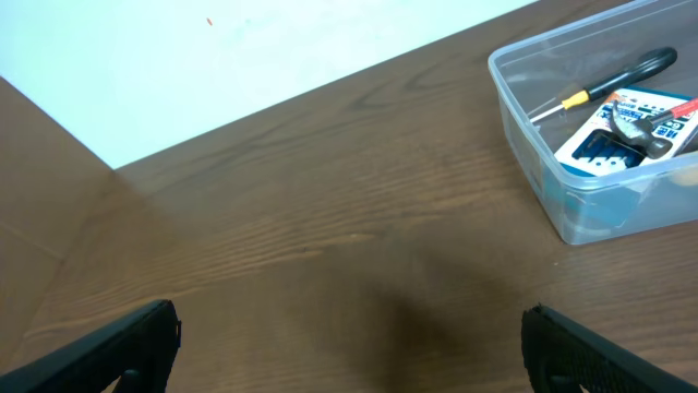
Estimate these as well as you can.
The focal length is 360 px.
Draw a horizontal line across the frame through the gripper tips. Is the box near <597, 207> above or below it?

above

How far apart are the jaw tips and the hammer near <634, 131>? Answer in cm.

34.3

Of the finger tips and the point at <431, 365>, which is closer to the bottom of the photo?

the point at <431, 365>

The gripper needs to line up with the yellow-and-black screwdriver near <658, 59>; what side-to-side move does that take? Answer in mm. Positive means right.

293

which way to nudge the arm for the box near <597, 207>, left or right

right

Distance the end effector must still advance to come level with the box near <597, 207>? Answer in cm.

15.2

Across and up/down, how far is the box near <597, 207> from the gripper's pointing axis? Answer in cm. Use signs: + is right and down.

(17.6, 4.5)

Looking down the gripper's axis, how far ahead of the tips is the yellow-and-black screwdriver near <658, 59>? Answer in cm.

28.9

